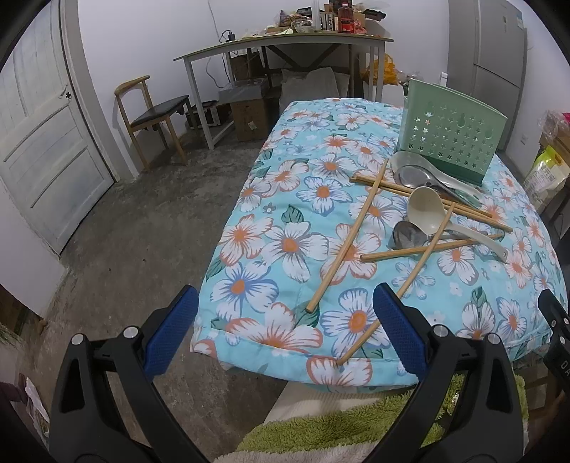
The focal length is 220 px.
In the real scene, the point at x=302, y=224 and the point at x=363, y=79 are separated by 195 centimeters, point to point.
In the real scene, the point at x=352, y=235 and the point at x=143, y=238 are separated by 107 centimeters, point to point.
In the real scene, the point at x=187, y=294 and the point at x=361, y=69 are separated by 222 centimeters, point to point.
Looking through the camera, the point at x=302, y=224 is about 24 centimeters away.
